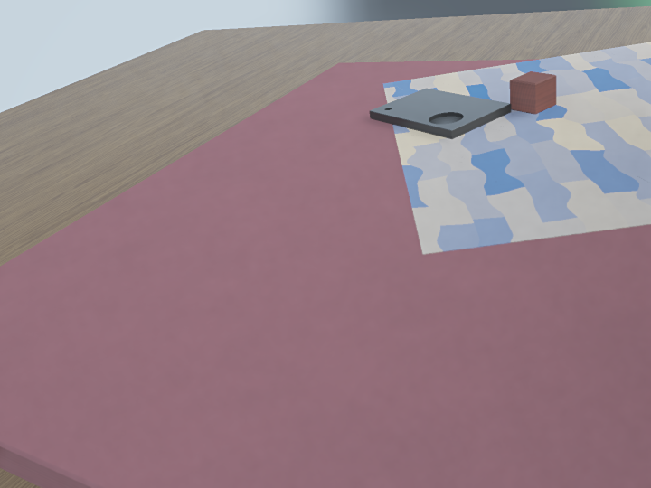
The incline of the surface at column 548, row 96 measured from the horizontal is 90 deg.
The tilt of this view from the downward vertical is 62 deg.
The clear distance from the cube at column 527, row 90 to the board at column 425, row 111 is 0.5 cm.
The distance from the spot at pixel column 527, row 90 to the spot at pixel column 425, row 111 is 11.7 cm.
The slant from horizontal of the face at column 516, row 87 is 89 deg.
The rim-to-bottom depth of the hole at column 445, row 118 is 0.5 cm.
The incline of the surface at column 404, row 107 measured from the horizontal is 0 deg.
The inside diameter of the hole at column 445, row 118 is 4.0 cm.
